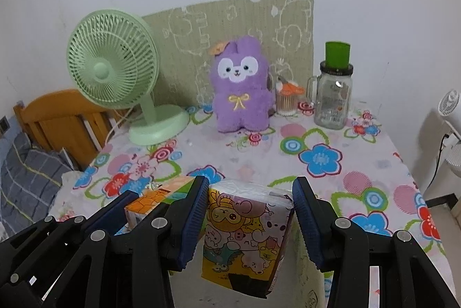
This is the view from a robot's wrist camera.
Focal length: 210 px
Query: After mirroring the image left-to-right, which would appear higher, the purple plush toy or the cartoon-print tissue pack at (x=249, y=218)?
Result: the purple plush toy
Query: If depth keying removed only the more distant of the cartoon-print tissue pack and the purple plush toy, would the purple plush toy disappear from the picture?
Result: yes
